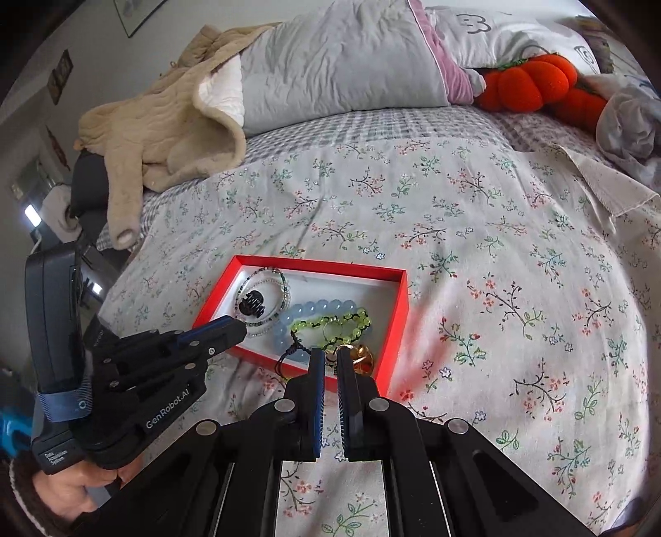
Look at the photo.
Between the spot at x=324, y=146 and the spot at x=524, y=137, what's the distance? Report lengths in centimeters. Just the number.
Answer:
42
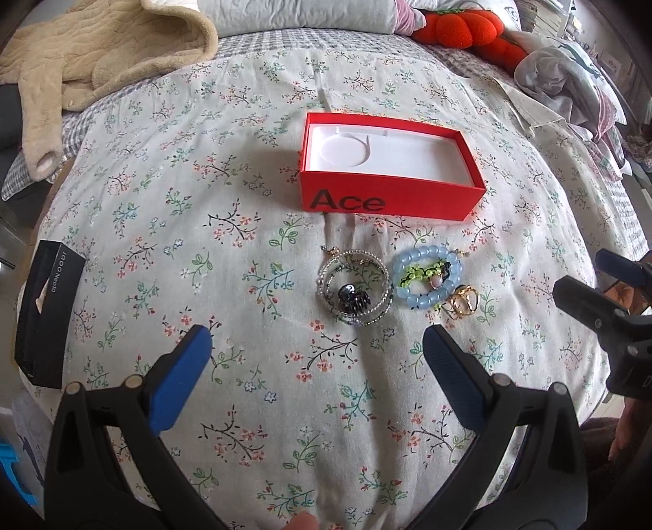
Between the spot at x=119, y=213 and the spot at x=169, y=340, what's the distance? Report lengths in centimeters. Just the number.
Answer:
19
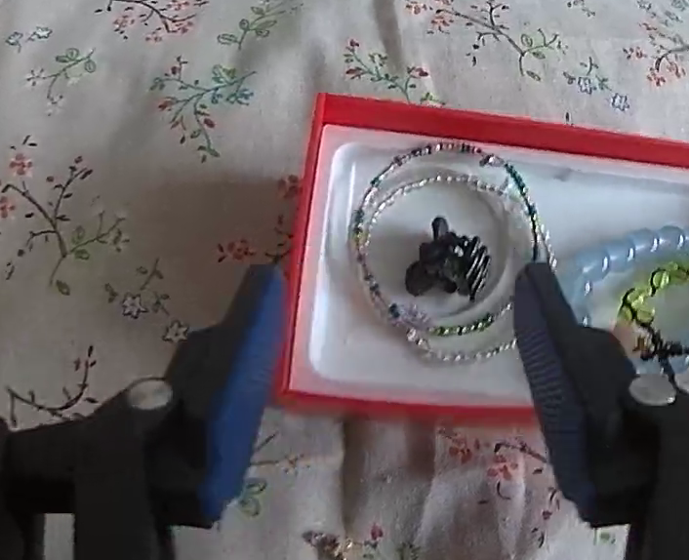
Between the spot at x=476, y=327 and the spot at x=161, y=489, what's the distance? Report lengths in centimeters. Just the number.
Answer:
12
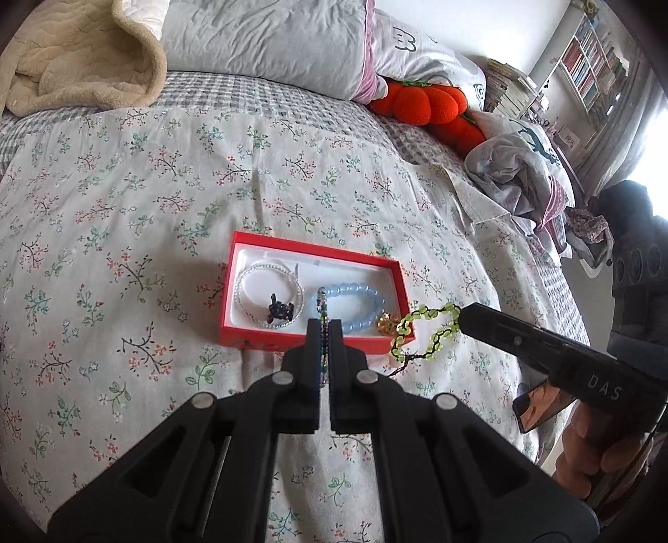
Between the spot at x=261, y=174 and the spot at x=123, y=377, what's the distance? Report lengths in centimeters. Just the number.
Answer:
33
